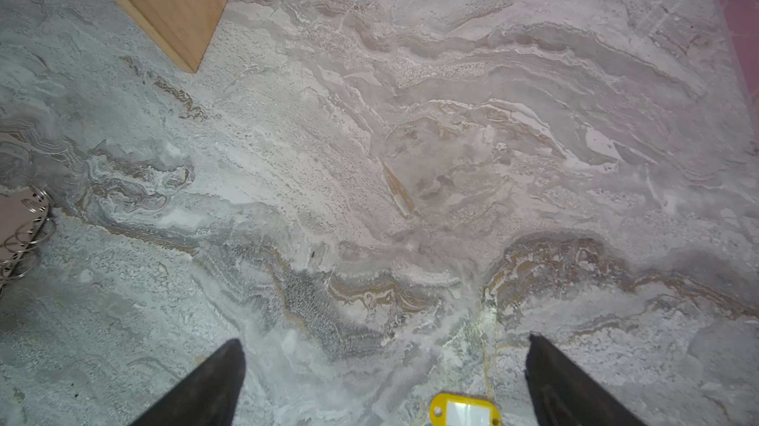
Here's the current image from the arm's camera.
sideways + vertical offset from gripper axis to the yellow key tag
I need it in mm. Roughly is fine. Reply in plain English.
Slide 60 millimeters right and 134 millimeters down.
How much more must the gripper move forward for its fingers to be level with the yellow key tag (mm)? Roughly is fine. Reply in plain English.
49 millimeters more.
